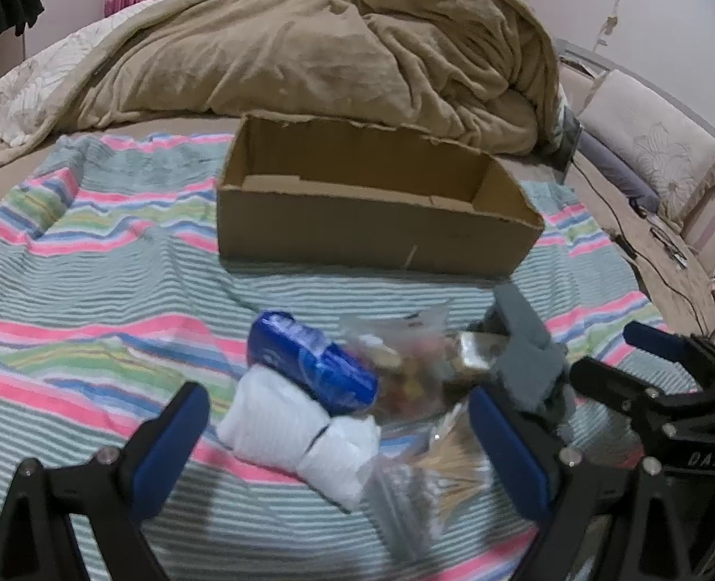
The camera is separated from pixel (545,63) by 471 mm.
The camera sees pixel (319,112) at a depth of 479 mm.
The distance between the lens and pixel (554,161) is 718 mm.
